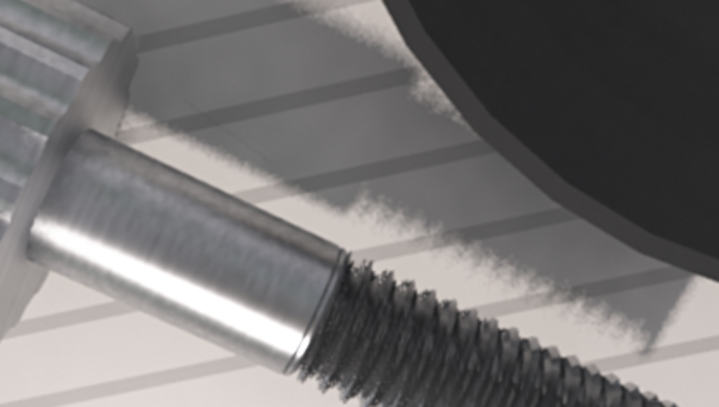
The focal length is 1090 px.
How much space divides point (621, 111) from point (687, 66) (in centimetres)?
1.4

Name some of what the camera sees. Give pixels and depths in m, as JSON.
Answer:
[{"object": "bolt", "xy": [190, 256], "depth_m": 0.138}]

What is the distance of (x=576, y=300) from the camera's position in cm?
17.3

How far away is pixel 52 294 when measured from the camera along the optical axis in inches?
6.88

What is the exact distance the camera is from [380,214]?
0.560ft

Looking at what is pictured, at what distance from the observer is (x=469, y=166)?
0.17 m

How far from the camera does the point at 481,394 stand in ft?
0.47

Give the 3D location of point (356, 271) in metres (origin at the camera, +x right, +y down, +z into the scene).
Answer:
(0.000, 0.009, 0.147)

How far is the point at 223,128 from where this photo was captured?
169mm

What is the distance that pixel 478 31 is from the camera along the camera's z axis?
5.69 inches

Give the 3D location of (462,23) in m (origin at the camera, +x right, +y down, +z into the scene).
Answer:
(0.013, -0.023, 0.144)

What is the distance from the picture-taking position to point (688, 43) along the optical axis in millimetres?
156
